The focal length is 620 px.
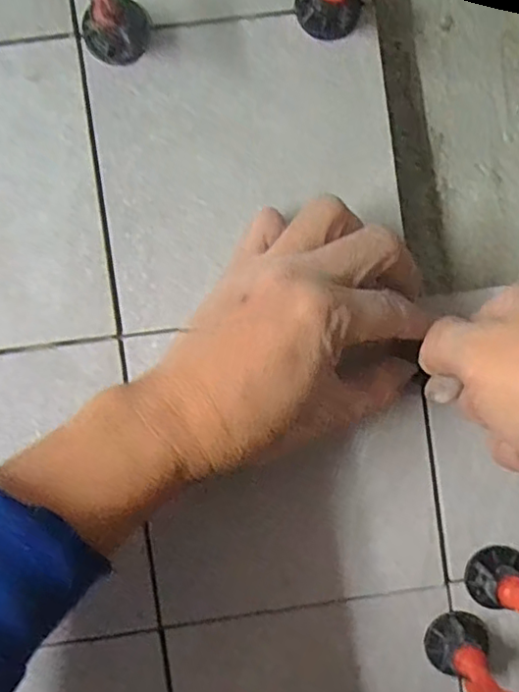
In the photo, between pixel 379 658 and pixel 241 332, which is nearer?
pixel 241 332

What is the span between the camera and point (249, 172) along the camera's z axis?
31.7cm

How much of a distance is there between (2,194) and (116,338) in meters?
0.09

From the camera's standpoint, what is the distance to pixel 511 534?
323 millimetres

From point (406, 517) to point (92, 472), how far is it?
170mm

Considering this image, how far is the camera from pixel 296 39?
320 millimetres

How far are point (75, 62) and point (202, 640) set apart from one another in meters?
0.30

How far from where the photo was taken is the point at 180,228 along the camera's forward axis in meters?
0.32

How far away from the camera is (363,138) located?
1.052ft

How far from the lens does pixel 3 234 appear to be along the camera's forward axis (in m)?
0.32

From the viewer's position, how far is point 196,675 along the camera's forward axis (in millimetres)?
319

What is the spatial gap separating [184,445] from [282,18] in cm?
22.3

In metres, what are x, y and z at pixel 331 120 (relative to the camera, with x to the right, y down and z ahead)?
(0.037, -0.116, 0.321)

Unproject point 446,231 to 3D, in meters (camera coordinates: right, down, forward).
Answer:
(0.104, -0.064, 0.346)

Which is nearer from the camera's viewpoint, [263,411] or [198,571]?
[263,411]

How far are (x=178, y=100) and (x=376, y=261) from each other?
0.13 m

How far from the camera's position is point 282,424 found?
0.26 meters

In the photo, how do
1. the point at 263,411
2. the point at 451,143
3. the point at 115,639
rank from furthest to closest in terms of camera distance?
the point at 451,143, the point at 115,639, the point at 263,411

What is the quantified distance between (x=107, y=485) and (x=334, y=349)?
104 millimetres

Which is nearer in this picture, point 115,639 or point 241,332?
point 241,332

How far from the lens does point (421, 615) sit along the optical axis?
32.1 cm

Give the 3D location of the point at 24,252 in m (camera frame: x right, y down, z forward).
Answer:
(-0.120, -0.048, 0.318)

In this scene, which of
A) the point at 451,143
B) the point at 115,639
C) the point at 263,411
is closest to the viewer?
the point at 263,411
